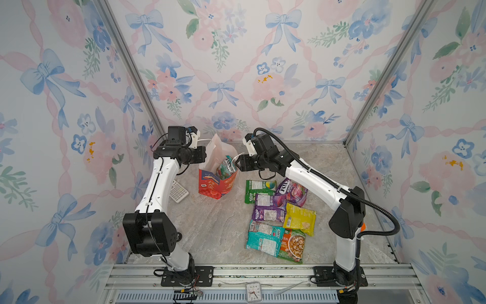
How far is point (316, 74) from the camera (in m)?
0.937
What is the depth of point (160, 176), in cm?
51.1
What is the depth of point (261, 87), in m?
0.986
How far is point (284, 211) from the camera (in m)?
0.913
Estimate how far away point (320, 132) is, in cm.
122.3
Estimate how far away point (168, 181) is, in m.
0.531
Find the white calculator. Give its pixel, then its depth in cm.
(178, 192), 98.0 cm
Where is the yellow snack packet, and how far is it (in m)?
(295, 215), 0.882 m
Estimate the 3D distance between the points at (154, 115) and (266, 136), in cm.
75.7
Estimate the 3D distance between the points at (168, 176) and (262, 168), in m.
0.331
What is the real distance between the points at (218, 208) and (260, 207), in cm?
21.1
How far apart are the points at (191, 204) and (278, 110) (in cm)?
70.5
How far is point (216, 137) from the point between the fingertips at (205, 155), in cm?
11.0
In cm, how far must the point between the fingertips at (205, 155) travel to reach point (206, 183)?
13.5
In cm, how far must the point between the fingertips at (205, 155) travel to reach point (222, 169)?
14.6
